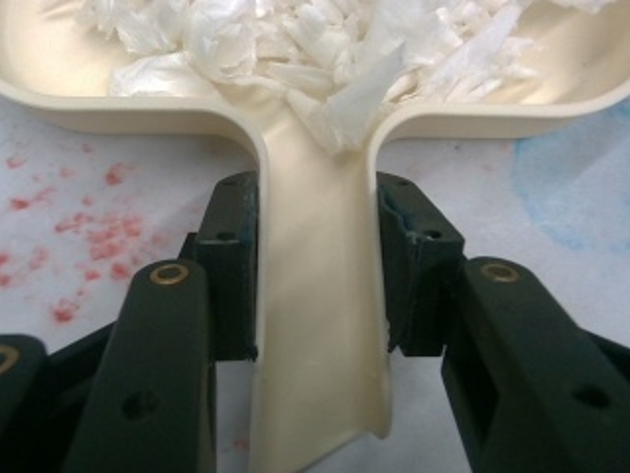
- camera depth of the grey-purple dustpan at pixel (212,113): can't see any grey-purple dustpan
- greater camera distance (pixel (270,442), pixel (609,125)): pixel (609,125)
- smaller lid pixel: not in frame
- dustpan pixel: (319,326)
